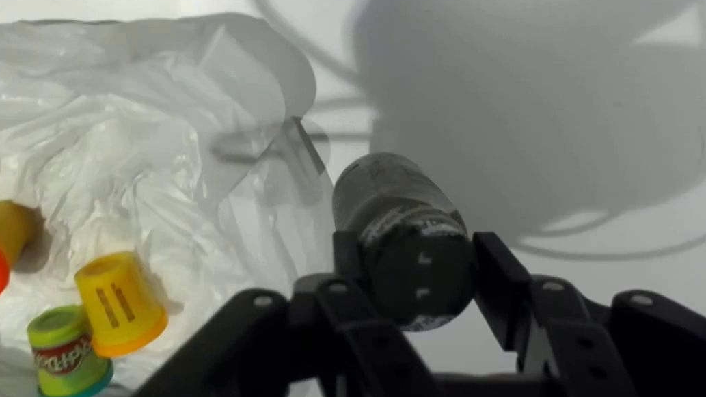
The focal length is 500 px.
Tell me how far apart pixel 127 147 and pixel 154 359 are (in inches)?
6.73

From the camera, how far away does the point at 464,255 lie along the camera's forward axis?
0.16 m

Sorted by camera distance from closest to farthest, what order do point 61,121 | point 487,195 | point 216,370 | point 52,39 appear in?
point 216,370 → point 52,39 → point 61,121 → point 487,195

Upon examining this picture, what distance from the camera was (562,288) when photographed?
13.0 cm

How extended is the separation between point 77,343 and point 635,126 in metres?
0.39

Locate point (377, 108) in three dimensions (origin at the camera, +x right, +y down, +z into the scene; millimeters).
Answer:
(15, -55, 311)

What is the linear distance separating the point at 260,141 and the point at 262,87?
3.2 centimetres

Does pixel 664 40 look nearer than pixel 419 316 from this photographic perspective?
No

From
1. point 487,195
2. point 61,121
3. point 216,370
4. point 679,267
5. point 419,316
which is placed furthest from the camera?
point 679,267

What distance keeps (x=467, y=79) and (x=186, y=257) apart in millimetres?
217

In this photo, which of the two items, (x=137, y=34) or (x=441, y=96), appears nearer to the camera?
(x=137, y=34)

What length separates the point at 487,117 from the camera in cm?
32.1

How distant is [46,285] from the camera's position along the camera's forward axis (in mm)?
334

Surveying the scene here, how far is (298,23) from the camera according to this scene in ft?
0.93

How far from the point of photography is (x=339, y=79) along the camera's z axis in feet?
0.98

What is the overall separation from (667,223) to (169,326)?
0.37 meters

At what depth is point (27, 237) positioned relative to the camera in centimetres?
31.1

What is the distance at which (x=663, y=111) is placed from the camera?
0.33 m

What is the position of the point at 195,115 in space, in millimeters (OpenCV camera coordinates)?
(-85, -45, 267)

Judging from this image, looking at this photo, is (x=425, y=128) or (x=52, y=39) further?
(x=425, y=128)

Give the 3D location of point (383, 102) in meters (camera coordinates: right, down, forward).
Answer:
(0.019, -0.059, 0.309)

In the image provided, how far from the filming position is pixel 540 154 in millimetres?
336

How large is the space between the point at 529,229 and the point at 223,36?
0.25m
